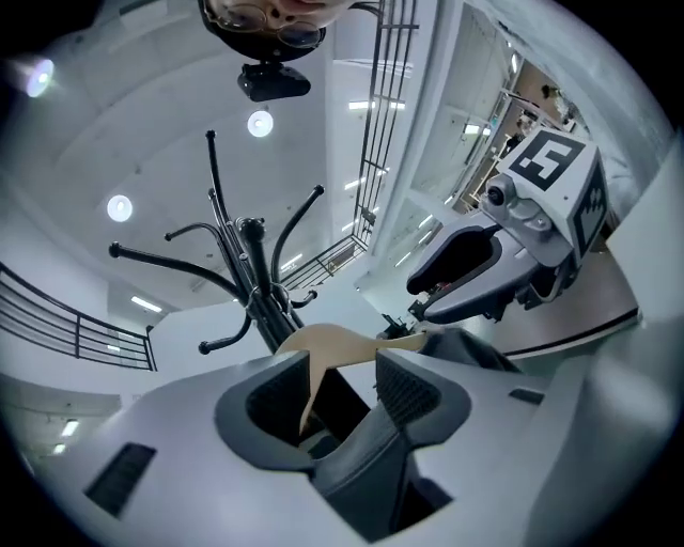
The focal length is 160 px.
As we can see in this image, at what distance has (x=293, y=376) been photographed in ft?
0.223

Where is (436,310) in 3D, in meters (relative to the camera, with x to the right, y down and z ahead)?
(0.076, 0.030, 0.118)

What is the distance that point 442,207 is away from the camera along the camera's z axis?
8.719 ft

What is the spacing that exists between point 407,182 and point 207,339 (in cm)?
456.3

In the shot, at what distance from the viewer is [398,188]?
318.4cm

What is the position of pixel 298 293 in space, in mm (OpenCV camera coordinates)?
(-771, 344, 2770)

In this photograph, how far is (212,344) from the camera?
0.206 m

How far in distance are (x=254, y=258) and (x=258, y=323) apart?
102mm

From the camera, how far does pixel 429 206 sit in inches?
110.27

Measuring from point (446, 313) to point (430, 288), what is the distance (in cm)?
5.2

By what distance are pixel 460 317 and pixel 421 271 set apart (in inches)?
2.35

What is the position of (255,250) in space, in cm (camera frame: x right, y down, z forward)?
(-8.2, -2.2, 14.1)

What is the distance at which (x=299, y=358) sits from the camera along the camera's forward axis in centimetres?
7.6

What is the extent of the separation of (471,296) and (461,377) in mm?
84

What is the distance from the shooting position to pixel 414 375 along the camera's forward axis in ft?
0.185

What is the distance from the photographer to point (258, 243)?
13.8 centimetres

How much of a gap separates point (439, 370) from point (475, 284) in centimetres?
8.9

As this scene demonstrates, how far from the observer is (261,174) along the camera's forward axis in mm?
3734
